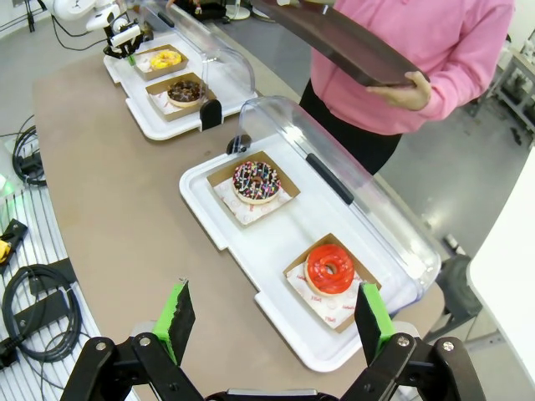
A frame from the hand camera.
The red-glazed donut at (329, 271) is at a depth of 525 millimetres.
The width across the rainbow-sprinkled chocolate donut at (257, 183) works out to 94 millimetres.
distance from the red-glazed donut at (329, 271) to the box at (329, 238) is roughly 64 millimetres
